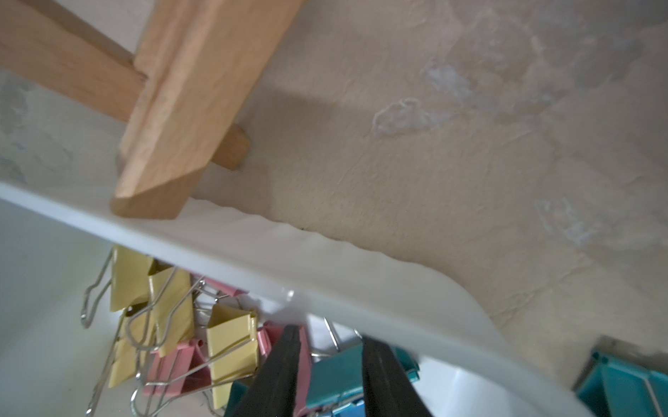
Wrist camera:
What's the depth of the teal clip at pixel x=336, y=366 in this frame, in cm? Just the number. 12.7
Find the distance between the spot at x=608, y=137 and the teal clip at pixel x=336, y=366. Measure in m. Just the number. 0.149
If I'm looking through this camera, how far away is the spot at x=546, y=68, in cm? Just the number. 9.1
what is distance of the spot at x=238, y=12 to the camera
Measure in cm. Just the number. 6.0
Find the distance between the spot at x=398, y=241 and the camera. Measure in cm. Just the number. 11.8
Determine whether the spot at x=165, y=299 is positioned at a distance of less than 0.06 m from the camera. No.
